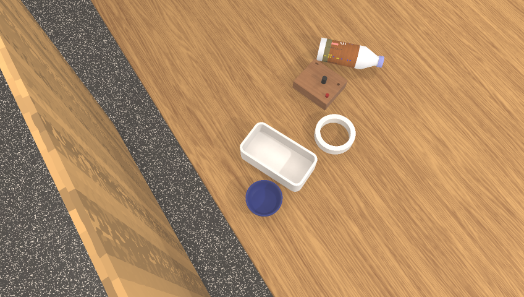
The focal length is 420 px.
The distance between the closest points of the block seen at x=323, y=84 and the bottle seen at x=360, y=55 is 0.005 m.
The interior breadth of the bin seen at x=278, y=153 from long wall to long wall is 0.083 m.
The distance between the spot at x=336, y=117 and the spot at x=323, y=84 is 0.097 m.
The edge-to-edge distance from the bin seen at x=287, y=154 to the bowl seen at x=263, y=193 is 0.017 m.
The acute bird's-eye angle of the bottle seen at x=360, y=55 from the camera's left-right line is 14 degrees.
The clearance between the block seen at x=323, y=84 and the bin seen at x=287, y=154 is 0.137 m.
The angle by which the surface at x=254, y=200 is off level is 2 degrees.
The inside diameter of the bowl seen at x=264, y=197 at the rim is 0.081 m.
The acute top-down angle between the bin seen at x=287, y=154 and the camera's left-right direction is 35 degrees.
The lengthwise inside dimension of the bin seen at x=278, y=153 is 0.163 m.
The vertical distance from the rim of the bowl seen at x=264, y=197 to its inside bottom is 0.028 m.
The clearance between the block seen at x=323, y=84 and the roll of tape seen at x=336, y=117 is 0.025 m.
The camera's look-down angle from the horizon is 67 degrees.
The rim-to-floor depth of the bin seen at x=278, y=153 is 0.041 m.
